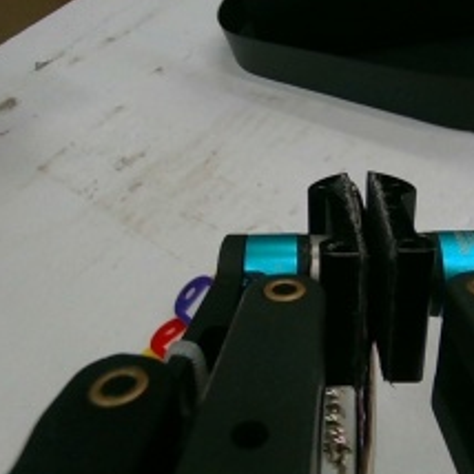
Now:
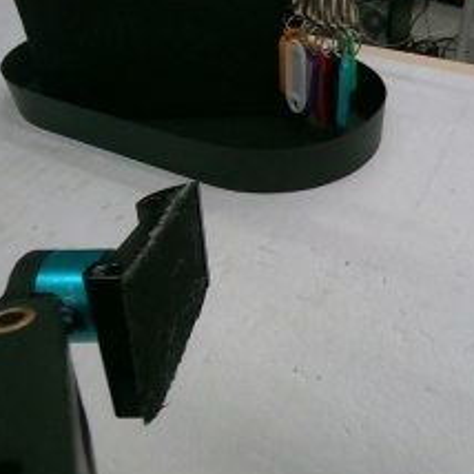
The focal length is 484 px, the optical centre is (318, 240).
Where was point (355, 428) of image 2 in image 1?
out of view
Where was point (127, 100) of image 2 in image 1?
[340, 34]
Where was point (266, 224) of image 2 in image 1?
out of view
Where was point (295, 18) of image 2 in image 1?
out of view
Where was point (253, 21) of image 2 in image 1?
out of view
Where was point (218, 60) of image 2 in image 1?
out of view
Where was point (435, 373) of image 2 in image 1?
out of view
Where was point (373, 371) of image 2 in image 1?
out of view
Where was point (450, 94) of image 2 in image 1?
out of view
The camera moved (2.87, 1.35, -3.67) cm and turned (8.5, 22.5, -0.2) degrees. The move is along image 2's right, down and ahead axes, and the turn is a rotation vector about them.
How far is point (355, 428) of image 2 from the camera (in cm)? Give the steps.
Same point in image 1: out of view, so can't triangulate
Depth by eye ~ 17.8 cm
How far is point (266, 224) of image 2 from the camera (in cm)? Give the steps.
Same point in image 1: out of view, so can't triangulate
Depth by eye ~ 26.4 cm
